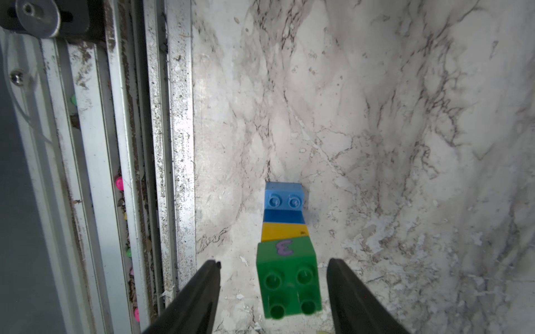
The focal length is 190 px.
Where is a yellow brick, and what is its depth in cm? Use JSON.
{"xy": [275, 231], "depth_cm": 12.4}
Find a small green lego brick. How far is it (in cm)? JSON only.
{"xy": [287, 265], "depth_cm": 9.5}
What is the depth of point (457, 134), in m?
0.159
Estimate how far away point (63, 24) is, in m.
0.131
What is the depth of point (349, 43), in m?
0.145
